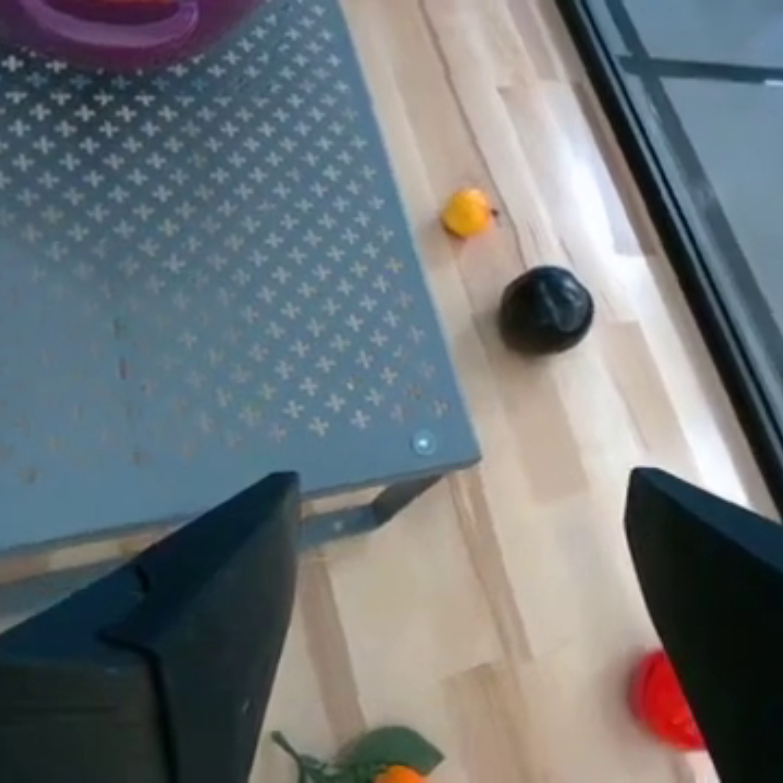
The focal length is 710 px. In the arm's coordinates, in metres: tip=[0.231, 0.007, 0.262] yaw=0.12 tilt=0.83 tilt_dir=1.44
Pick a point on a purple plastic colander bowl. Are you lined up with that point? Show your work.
Purple plastic colander bowl: at (105, 33)
Where the gripper would land if lowered straight down: (330, 620)
Error right in the picture ~ -0.093 m
Error up in the picture ~ 0.165 m
Picture right, in the arm's axes = (cos(yaw), sin(yaw)) = (cos(0.12), sin(0.12)) = (0.993, 0.120)
Picture up, in the arm's axes = (-sin(yaw), cos(yaw)) = (-0.120, 0.993)
Move = error right * picture right + error up * picture up = -0.093 * (0.993, 0.120) + 0.165 * (-0.120, 0.993) = (-0.112, 0.153) m
Goal = tip + move = (0.231, 0.007) + (-0.112, 0.153) = (0.119, 0.160) m
Distance to move = sqrt((-0.112)**2 + 0.153**2) = 0.190 m
Lined up (within 0.02 m)? 0.190 >= 0.02, so no
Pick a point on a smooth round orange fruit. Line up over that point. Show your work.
Smooth round orange fruit: at (468, 216)
Where the gripper would land if lowered straight down: (330, 620)
Error right in the picture ~ 0.096 m
Error up in the picture ~ 0.276 m
Picture right, in the arm's axes = (cos(yaw), sin(yaw)) = (cos(0.12), sin(0.12)) = (0.993, 0.120)
Picture up, in the arm's axes = (-sin(yaw), cos(yaw)) = (-0.120, 0.993)
Move = error right * picture right + error up * picture up = 0.096 * (0.993, 0.120) + 0.276 * (-0.120, 0.993) = (0.062, 0.286) m
Goal = tip + move = (0.231, 0.007) + (0.062, 0.286) = (0.293, 0.293) m
Distance to move = sqrt(0.062**2 + 0.286**2) = 0.293 m
Lined up already (within 0.02 m)? 0.293 >= 0.02, so no
